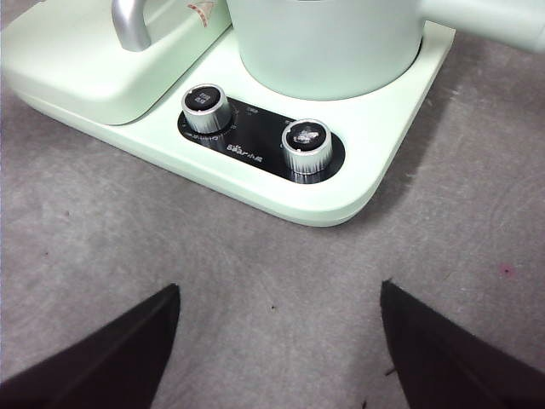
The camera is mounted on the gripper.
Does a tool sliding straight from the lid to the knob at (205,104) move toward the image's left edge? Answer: no
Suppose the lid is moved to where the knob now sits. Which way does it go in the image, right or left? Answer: right
